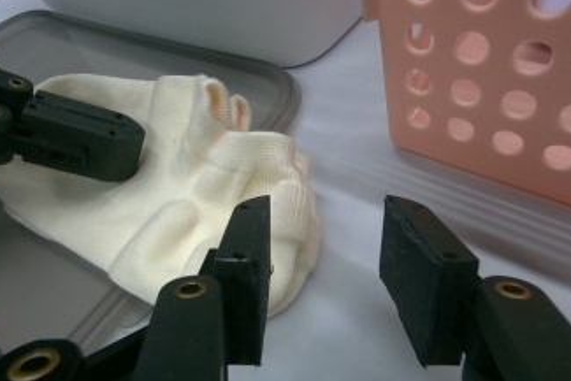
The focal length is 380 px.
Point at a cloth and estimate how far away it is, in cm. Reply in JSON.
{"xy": [143, 223], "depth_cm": 13.3}
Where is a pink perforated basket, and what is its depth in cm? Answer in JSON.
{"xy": [526, 88], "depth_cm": 10.2}
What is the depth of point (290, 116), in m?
0.18
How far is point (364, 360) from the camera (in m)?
0.11
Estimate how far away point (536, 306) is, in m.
0.06
